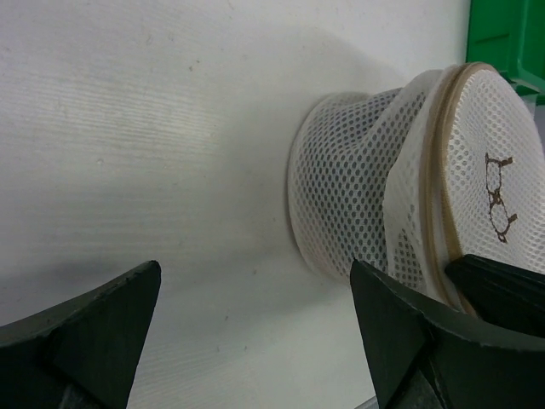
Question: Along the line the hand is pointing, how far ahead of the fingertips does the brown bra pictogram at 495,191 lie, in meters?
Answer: ~0.054m

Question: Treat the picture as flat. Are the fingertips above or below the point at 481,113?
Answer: below

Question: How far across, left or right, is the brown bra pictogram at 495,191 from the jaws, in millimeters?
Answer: right 136mm

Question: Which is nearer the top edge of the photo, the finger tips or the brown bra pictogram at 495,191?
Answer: the brown bra pictogram at 495,191

